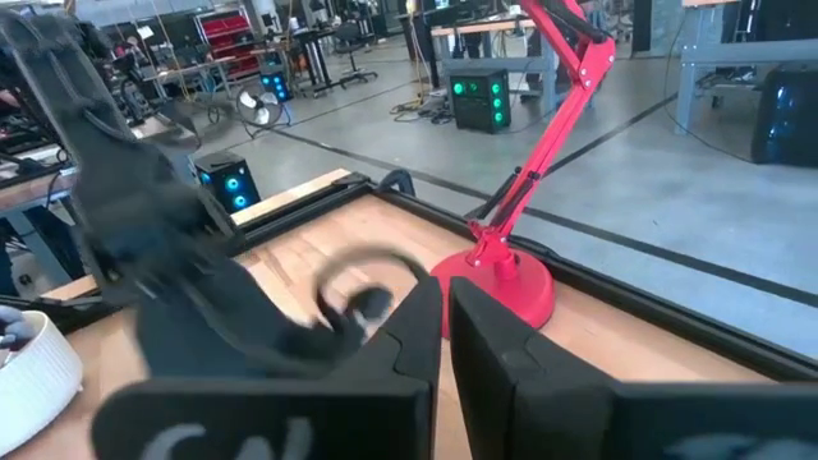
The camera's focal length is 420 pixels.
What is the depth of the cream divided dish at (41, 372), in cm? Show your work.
Physical size ≈ 12.2 cm
Edge pixels: (41, 313), (41, 428)
Size in pixels = 428 - 313 = 115 px
Depth = focal length * physical size / size in pixels = 420 * 12.2 / 115 = 44.6 cm
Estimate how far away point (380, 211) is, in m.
0.74
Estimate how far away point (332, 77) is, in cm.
534.2
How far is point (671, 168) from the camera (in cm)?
242.0
